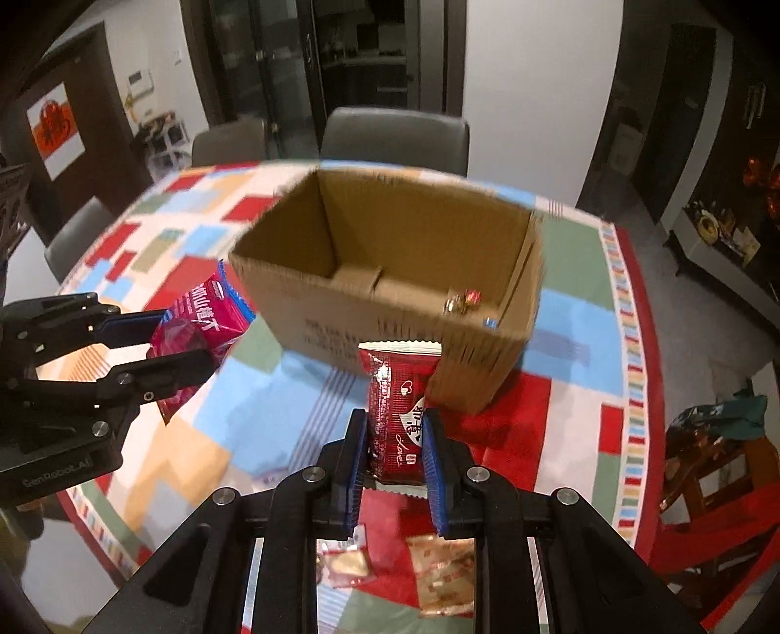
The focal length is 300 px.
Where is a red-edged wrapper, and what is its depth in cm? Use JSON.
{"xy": [399, 368], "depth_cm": 11.5}
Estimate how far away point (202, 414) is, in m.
0.293
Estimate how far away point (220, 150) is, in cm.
69.7
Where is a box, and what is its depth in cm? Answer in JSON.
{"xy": [359, 256], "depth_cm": 36.9}
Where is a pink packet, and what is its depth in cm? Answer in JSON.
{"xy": [209, 315], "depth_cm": 11.9}
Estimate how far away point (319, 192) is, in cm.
29.9
